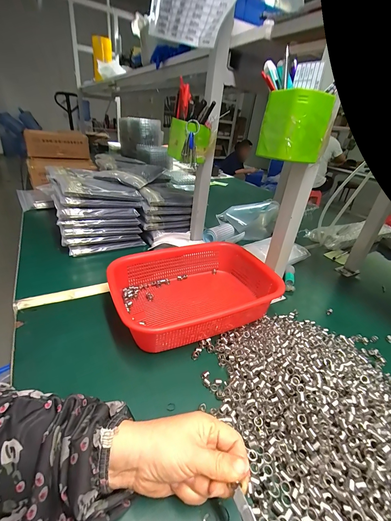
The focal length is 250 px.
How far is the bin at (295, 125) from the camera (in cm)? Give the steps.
Edge pixels: (304, 88), (286, 161)
True size ≈ 10.2 cm
Apparent size = √((304 - 286)² + (161 - 88)²) = 75 px
Depth = focal length × true size / apparent size = 250 × 10.2 / 75 = 34.0 cm
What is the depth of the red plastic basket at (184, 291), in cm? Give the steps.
Edge pixels: (119, 316), (280, 277)
True size ≈ 30.8 cm
Apparent size = √((280 - 119)² + (316 - 277)²) = 166 px
Depth = focal length × true size / apparent size = 250 × 30.8 / 166 = 46.4 cm
